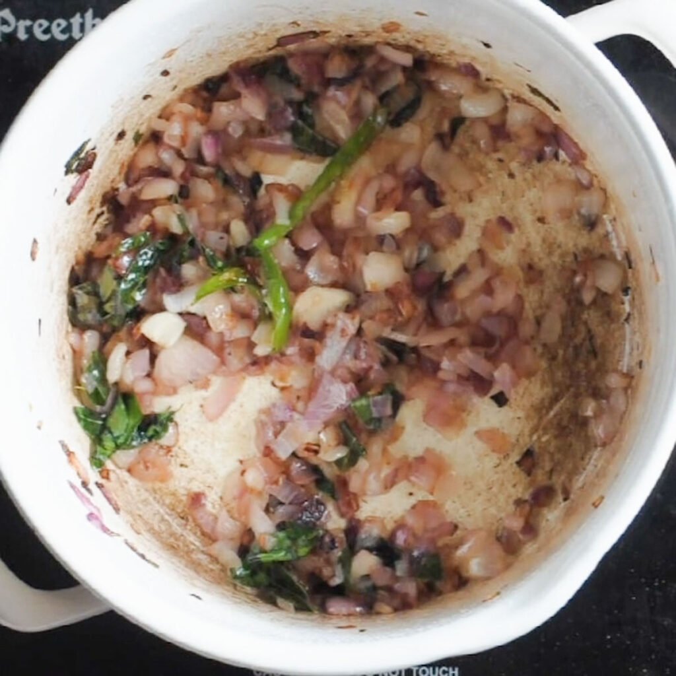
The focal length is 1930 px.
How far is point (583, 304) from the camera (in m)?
0.58
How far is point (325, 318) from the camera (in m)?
0.58
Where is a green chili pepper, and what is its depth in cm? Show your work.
Position in the image: (327, 176)
Edges: (260, 249), (387, 111)
Size in the image = √((387 − 260)² + (249 − 111)²) = 188 px
Physical size ≈ 5.6 cm
Distance = focal length × physical size ÷ size in the image = 1930 × 5.6 ÷ 188 = 57.5 cm
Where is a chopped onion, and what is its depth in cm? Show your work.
Position in the image: (184, 363)
Edges: (152, 372), (214, 354)
Size in the image = √((214 − 152)² + (372 − 354)²) = 65 px
Physical size ≈ 1.9 cm
Distance = focal length × physical size ÷ size in the image = 1930 × 1.9 ÷ 65 = 56.4 cm
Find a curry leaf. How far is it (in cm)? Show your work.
Position in the image: (288, 544)
Edges: (249, 562), (321, 531)
Size in the image = √((321 − 249)² + (562 − 531)²) = 78 px
Physical size ≈ 2.4 cm
Distance = focal length × physical size ÷ size in the image = 1930 × 2.4 ÷ 78 = 59.4 cm
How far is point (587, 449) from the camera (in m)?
0.57
